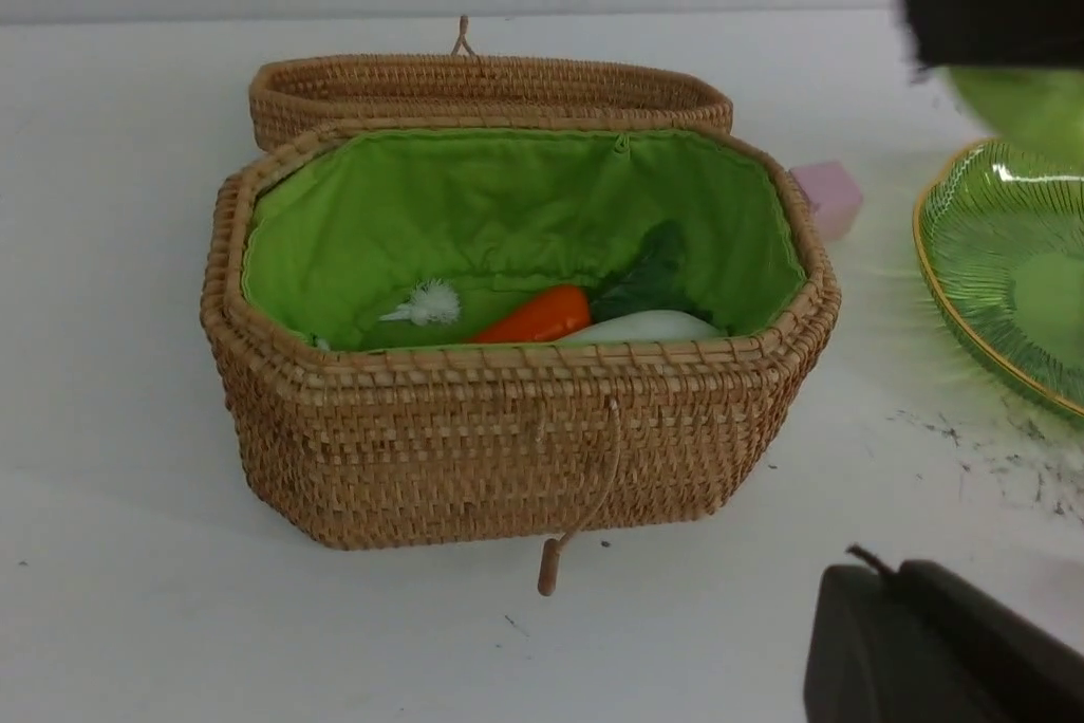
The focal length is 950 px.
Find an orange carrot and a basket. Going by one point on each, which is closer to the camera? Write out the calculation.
Orange carrot: at (536, 316), depth ≈ 48.7 cm
Basket: at (516, 444), depth ≈ 37.2 cm
Compare the depths: 37.2 < 48.7
Closer to the camera: basket
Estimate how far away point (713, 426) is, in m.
0.39
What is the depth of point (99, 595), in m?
0.42
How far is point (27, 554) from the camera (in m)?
0.43
